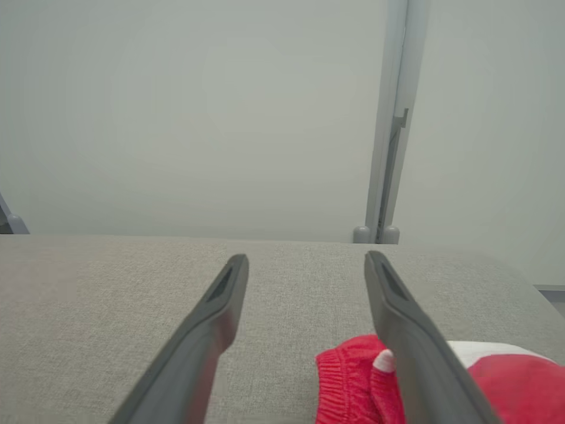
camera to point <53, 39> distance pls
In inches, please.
I'd estimate 21.6 inches.
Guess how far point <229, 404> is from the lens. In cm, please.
Roughly 20.1 centimetres from the viewpoint.
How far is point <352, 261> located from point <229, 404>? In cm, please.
About 19.4 centimetres.
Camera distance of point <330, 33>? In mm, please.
Maybe 500 millimetres.
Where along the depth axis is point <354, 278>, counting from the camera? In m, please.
0.307 metres or so.
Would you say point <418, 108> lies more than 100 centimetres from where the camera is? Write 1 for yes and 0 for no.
0
